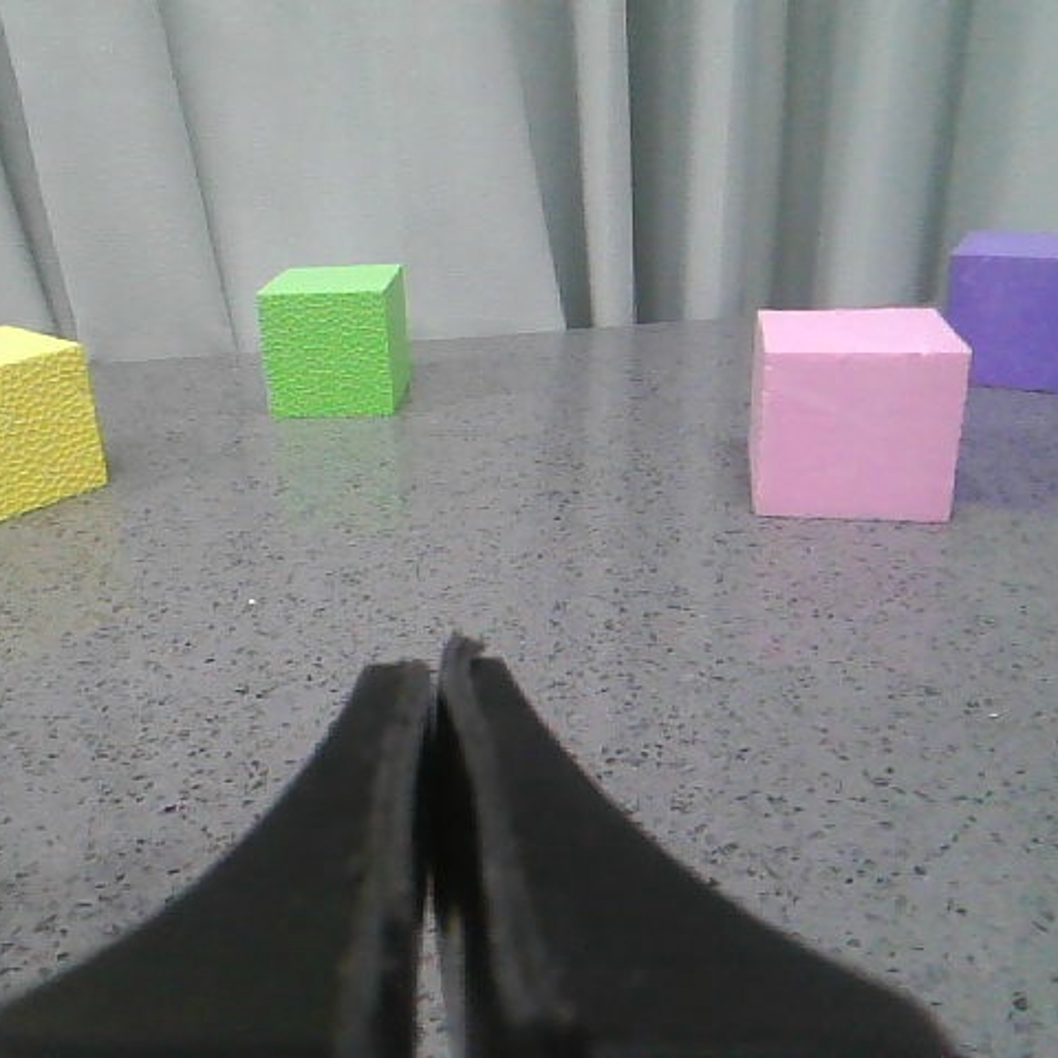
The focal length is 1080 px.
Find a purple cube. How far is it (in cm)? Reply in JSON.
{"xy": [1026, 287], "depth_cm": 47.2}
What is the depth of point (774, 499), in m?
0.375
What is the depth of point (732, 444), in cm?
44.8
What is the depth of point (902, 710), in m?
0.268
